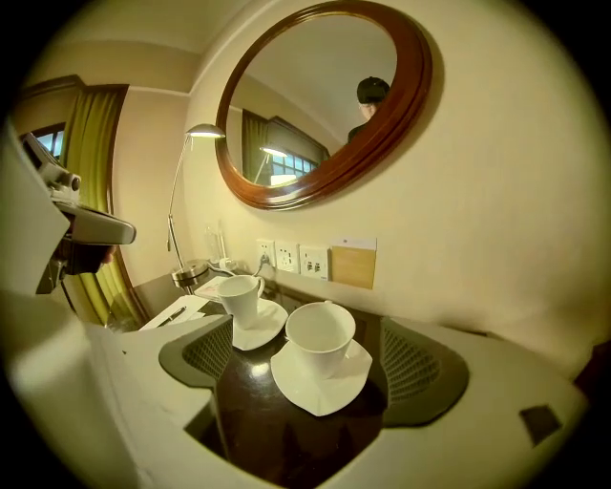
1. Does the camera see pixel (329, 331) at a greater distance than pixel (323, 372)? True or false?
true
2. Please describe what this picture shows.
A wide-angle view shows two white cups on saucers on a dark, glossy surface between gripper fingers, with a desk lamp, wall sockets and an oval wood-framed mirror behind them.
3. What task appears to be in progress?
Handling cups and saucers
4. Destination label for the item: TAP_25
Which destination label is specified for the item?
TAP_25
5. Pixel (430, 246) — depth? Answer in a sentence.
That's 21.8 centimeters.
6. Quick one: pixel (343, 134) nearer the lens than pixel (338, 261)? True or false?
true
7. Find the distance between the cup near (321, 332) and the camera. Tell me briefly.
Estimated at 19.5 centimeters.
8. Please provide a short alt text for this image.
Two white cups and saucers on a dark tabletop beneath an oval mirror.
